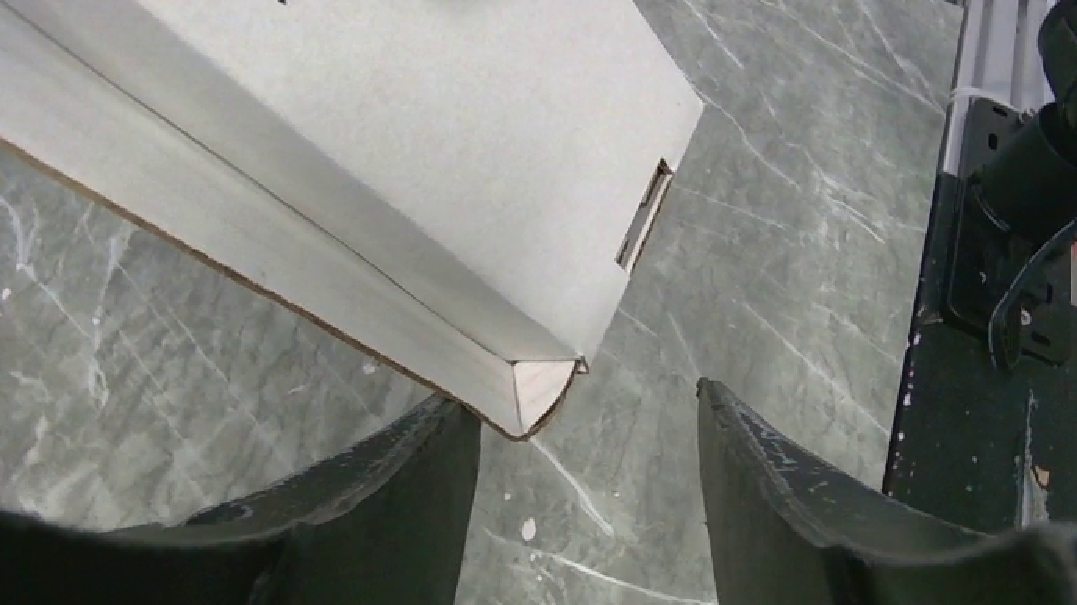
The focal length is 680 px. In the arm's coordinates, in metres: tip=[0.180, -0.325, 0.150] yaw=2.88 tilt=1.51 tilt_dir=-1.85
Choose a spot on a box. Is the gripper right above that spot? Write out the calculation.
Box: pixel (433, 149)
Where the gripper would land: (591, 389)
Error right in the image: about -0.034 m
Error up in the image: about 0.017 m
Image right, in the arm's axes = (cos(yaw), sin(yaw)) = (cos(2.88), sin(2.88)) = (-0.966, 0.259)
Image up, in the arm's axes = (-sin(yaw), cos(yaw)) = (-0.259, -0.966)
Move = error right * image right + error up * image up = -0.034 * (-0.966, 0.259) + 0.017 * (-0.259, -0.966) = (0.028, -0.025) m
New position = tip + move = (0.180, -0.325) + (0.028, -0.025) = (0.208, -0.350) m
Distance to move = sqrt(0.028^2 + (-0.025)^2) = 0.038 m
Lined up (within 0.02 m)? 0.038 >= 0.02, so no
